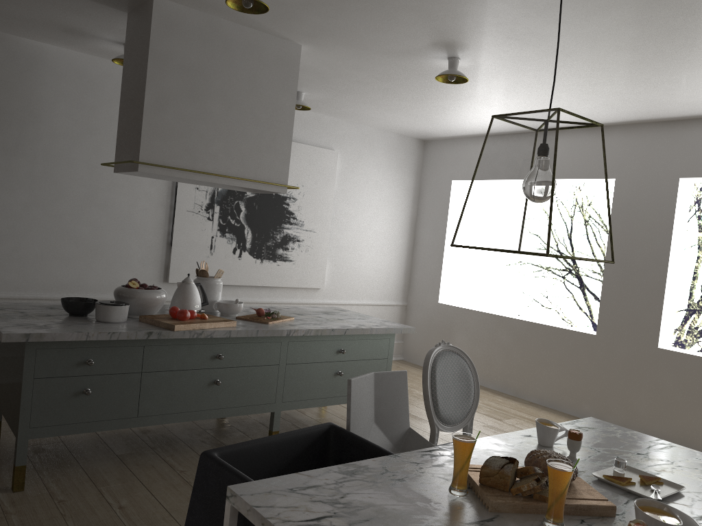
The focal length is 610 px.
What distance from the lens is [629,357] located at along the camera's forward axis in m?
4.66

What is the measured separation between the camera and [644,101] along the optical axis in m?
4.08

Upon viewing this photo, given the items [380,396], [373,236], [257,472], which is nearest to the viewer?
[257,472]

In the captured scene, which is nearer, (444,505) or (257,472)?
(444,505)

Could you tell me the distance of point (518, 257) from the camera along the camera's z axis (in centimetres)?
600

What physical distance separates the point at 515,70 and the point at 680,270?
2.13 m

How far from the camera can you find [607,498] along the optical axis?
5.56 ft

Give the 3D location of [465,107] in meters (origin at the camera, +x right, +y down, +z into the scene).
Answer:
(0.91, -1.23, 4.80)

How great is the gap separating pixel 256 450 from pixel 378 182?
179 inches

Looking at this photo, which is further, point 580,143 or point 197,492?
point 580,143

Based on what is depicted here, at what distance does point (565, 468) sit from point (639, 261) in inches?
141

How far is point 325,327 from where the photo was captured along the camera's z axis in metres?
3.57

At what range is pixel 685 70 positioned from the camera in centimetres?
337

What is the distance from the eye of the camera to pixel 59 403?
273 cm

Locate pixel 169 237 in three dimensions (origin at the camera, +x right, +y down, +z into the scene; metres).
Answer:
(-1.46, -0.21, 4.89)

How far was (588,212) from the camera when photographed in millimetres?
5437

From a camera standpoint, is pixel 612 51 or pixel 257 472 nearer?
pixel 257 472

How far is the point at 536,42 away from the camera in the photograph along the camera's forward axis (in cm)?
317

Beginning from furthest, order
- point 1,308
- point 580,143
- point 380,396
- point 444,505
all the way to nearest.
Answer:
point 580,143, point 1,308, point 380,396, point 444,505

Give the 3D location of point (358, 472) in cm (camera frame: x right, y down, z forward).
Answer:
(2, 61, 178)

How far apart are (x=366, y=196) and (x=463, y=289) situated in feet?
4.84

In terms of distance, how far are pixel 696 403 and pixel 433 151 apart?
3.42 meters

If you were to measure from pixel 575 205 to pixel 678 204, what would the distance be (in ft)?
3.70
